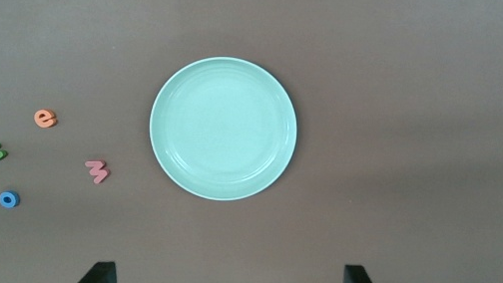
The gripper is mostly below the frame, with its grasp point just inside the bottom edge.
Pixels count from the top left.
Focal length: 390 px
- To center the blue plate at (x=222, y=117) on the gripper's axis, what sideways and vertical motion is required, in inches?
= left by 1.5 / up by 1.5
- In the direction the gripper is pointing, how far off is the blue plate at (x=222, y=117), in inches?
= 15.1
